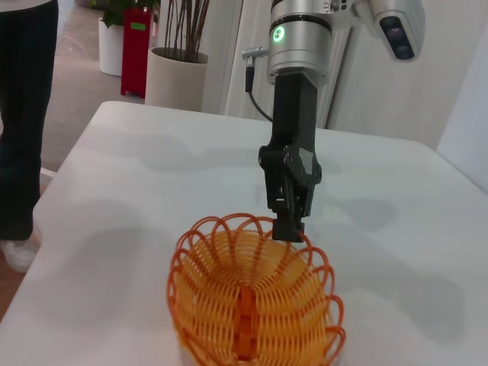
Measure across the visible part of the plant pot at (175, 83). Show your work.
Actual size ≈ 27.9 cm
Edge pixels: (147, 75), (205, 82)
Size in the image = √((205 - 147)² + (82 - 75)²) = 58 px
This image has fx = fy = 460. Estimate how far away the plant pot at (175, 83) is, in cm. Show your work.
Distance from the camera = focal length × actual size / size in the image = 460 × 27.9 / 58 = 221.3 cm
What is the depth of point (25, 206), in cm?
146.5
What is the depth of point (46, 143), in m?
2.29
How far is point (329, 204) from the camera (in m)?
0.57
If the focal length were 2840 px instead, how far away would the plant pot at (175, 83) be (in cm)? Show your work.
Distance from the camera = focal length × actual size / size in the image = 2840 × 27.9 / 58 = 1366.1 cm
